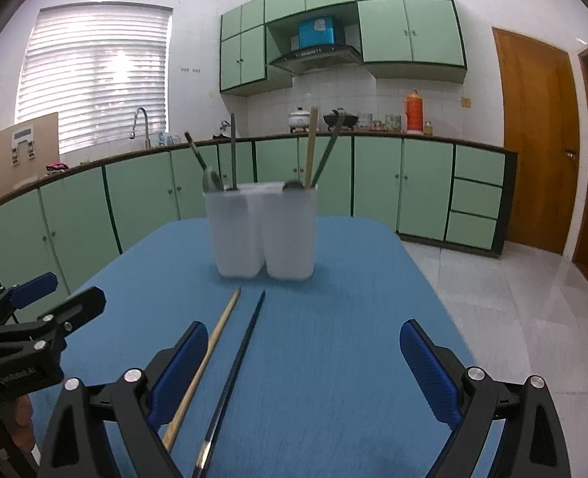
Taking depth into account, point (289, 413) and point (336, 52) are 2.1 meters apart.
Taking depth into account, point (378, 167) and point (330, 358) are 1.7 meters apart.
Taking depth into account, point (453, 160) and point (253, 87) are 2.0 meters apart.
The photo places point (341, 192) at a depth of 1.9 meters.
